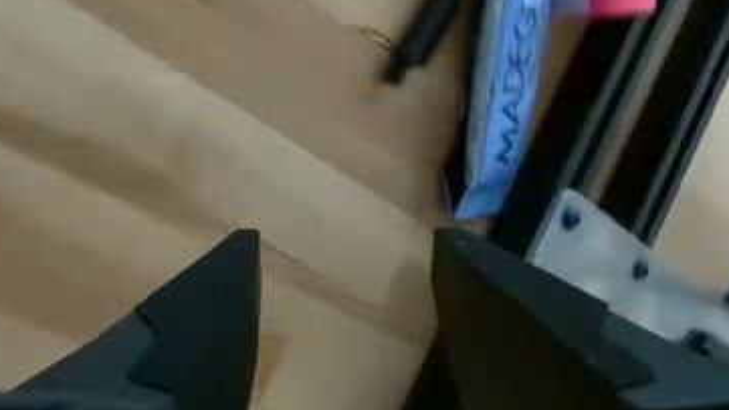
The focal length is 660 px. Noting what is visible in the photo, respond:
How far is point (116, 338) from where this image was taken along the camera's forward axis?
67mm

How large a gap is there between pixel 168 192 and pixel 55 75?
1.92 inches

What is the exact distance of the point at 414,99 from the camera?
24.6 cm

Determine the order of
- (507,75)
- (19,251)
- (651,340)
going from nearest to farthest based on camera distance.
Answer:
1. (651,340)
2. (19,251)
3. (507,75)

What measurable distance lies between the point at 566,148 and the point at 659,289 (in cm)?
8.6

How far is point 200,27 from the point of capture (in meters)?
0.194

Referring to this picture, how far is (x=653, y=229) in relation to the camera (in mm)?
304

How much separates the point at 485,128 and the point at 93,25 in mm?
142

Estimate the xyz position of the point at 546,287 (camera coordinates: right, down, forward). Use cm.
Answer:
(2.2, 1.0, 8.5)

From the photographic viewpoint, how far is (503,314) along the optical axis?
0.271ft

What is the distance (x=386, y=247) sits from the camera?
0.252 m

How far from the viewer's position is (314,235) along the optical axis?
0.233m

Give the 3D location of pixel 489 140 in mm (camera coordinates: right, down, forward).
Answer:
(46, -24, 248)

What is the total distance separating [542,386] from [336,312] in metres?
0.173

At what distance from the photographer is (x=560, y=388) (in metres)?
0.072

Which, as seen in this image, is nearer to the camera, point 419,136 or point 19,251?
point 19,251

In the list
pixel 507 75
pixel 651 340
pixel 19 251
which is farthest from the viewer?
pixel 507 75

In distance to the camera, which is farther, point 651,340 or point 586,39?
point 586,39

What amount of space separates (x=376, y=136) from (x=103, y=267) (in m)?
0.105

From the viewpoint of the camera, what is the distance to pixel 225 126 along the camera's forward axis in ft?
0.675

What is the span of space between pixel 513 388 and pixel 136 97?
146 mm

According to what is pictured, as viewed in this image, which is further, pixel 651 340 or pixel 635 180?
pixel 635 180

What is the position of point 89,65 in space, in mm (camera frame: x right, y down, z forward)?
(-79, -40, 178)
